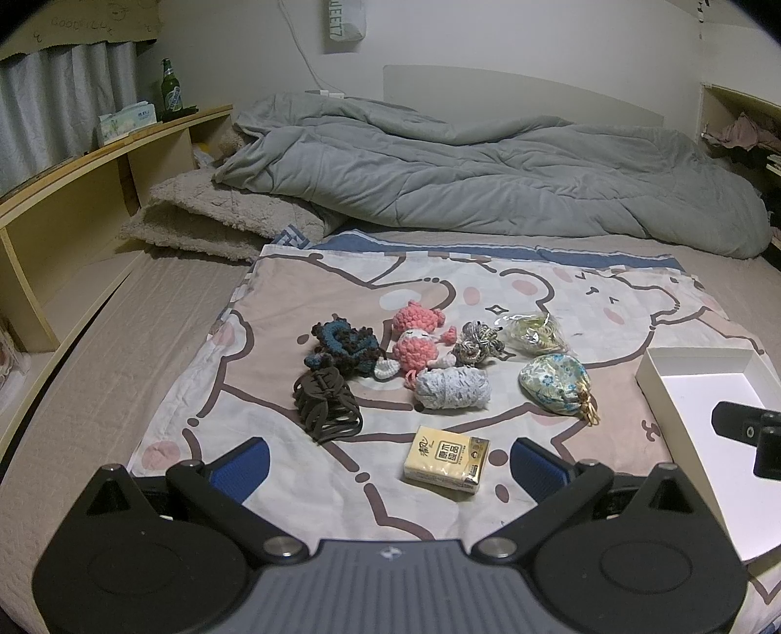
1. The pale yarn scrunchie at pixel (451, 388) less wide than 6 centimeters? Yes or no?
Yes
2. What's the 3D distance the green bottle at pixel (172, 93) to the pale yarn scrunchie at pixel (451, 388)? Measure in centimeters. Use a full sentence.
The distance separating the green bottle at pixel (172, 93) and the pale yarn scrunchie at pixel (451, 388) is roughly 133.0 centimeters.
3. What is the longest measurement of the pale yarn scrunchie at pixel (451, 388)? Measure in centimeters. Use a full sentence.
The longest measurement of the pale yarn scrunchie at pixel (451, 388) is around 8.3 centimeters.
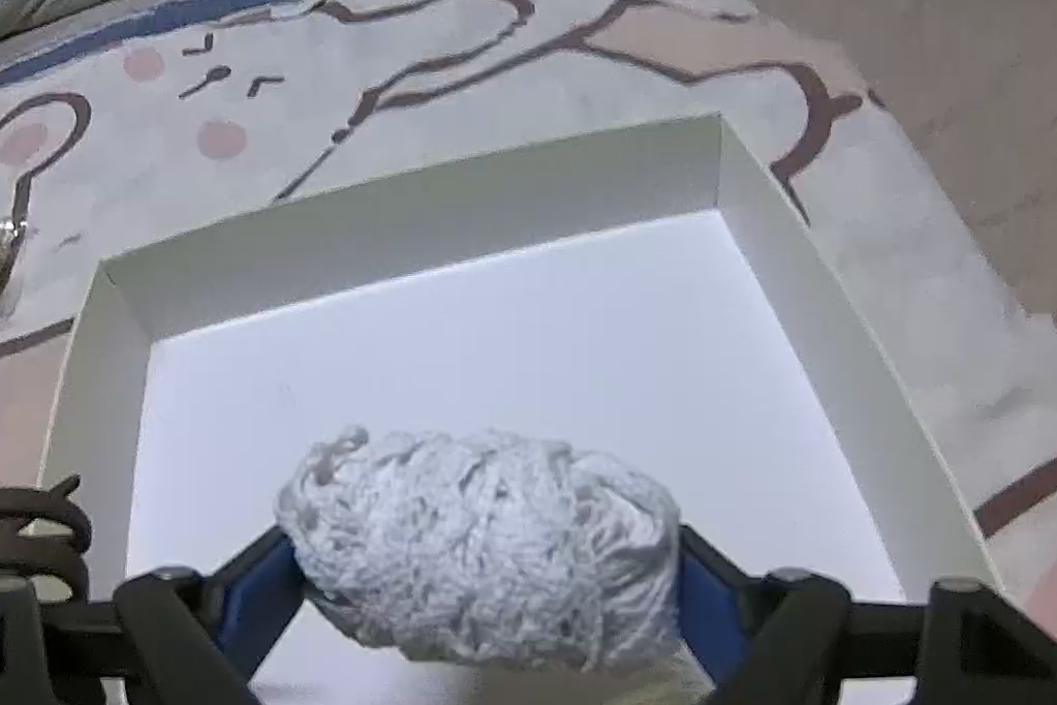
4. The grey-white knitted scrunchie less wide than 7 centimeters? Yes or no?
Yes
5. What's the 3D distance the white box at pixel (629, 290) to the grey-white knitted scrunchie at pixel (486, 547)? Measure in centimeters. Use a full sentence.
The distance separating the white box at pixel (629, 290) and the grey-white knitted scrunchie at pixel (486, 547) is roughly 20.2 centimeters.
6. What is the longest measurement of the grey-white knitted scrunchie? Measure in centimeters. Use a full sentence.
The longest measurement of the grey-white knitted scrunchie is around 6.1 centimeters.
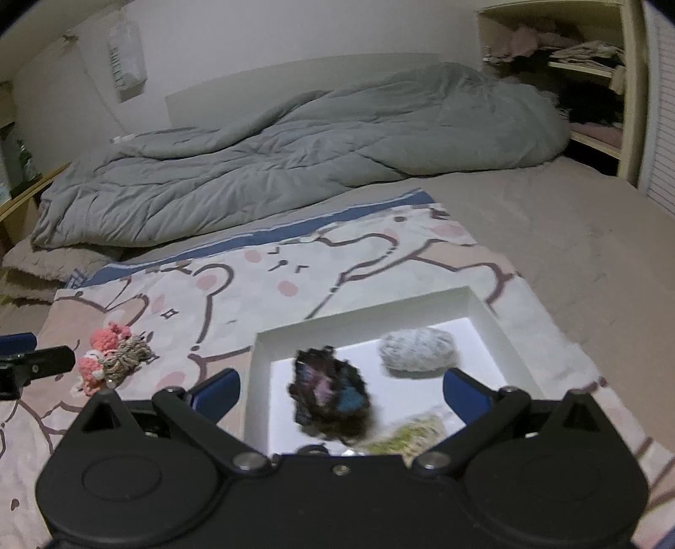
7. What's the 3D distance the grey yarn ball at pixel (418, 349) to the grey duvet at pixel (158, 187)? Measure in centimeters. Use a full sentence.
The distance separating the grey yarn ball at pixel (418, 349) and the grey duvet at pixel (158, 187) is roughly 82.5 centimeters.
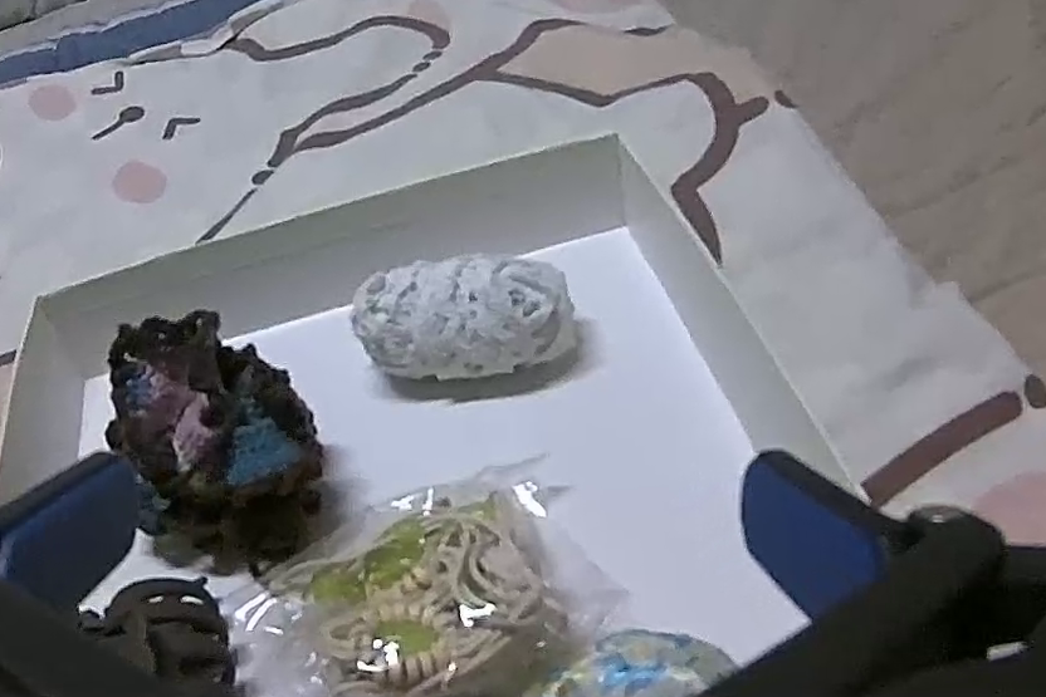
8. What's the 3D distance the white cardboard box at pixel (648, 425) to the grey-white knitted scrunchie at pixel (451, 318)? Measure in centimeters. Use a full sentence.
The distance separating the white cardboard box at pixel (648, 425) and the grey-white knitted scrunchie at pixel (451, 318) is roughly 8.2 centimeters.
